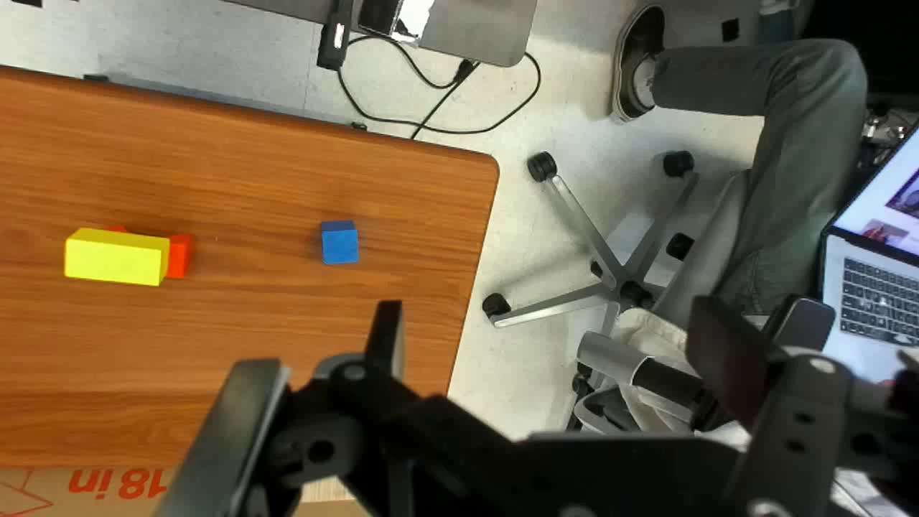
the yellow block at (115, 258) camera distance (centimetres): 37.1
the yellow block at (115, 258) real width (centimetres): 3.6
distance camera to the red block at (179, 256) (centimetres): 41.7
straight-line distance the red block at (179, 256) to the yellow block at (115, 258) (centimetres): 5.1
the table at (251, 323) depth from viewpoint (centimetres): 47.9
